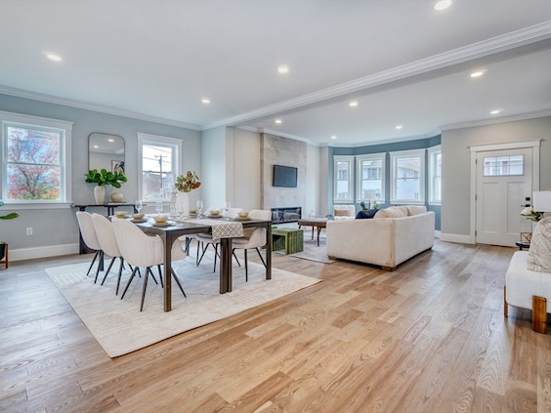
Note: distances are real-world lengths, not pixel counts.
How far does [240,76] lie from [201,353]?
3.43 metres

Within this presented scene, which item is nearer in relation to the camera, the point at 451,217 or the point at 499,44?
the point at 499,44

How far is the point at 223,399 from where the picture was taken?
1.47 metres

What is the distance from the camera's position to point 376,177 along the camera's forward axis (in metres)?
8.95

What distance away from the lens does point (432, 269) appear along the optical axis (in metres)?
4.11

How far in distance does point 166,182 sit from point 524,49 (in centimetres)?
604

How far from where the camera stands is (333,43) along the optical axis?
3070mm

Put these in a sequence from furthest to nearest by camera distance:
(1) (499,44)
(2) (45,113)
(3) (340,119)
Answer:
(3) (340,119) > (2) (45,113) > (1) (499,44)

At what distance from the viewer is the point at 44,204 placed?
472 centimetres

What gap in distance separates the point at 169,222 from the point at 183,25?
201 cm

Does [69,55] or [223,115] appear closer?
[69,55]

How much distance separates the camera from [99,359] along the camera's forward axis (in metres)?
1.81

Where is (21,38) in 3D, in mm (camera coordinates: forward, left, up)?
(2950, 2671, 1770)

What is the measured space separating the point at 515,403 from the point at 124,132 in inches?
252

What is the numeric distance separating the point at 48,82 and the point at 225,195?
3.49 m

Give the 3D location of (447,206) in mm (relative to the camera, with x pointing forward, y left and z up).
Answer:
(6718, -4004, 1)

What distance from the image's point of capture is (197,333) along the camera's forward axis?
2185 millimetres

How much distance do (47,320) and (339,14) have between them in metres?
3.67

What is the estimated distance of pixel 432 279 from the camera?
3628 mm

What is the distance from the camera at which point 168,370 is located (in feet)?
5.62

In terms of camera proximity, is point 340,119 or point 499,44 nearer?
point 499,44

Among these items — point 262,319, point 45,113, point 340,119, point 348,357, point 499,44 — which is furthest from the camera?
point 340,119

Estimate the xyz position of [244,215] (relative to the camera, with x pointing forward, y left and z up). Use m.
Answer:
(3.64, 0.39, -0.11)
